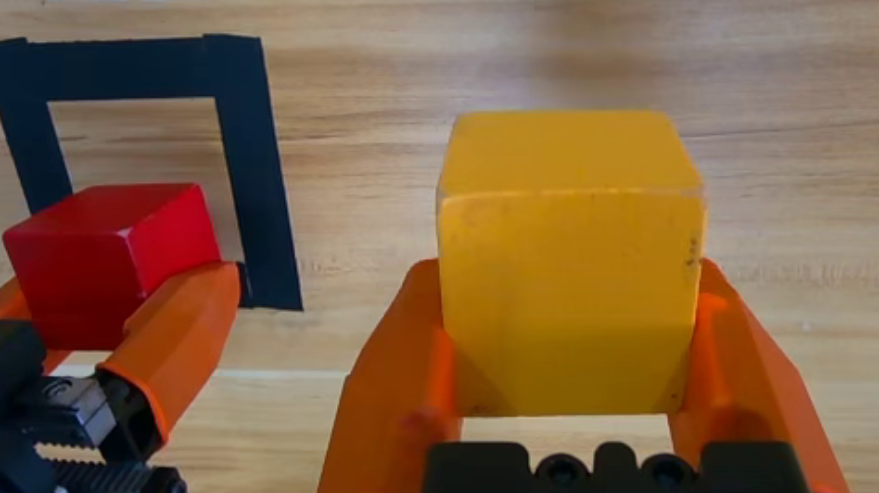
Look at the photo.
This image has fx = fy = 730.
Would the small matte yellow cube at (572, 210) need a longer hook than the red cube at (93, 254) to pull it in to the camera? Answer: No
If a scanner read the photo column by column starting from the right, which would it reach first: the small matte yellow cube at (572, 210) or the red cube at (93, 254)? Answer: The small matte yellow cube
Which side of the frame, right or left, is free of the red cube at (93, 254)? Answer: Right
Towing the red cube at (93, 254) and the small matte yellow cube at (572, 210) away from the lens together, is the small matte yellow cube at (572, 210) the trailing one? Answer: Yes
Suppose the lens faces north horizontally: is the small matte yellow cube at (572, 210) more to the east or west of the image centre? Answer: East
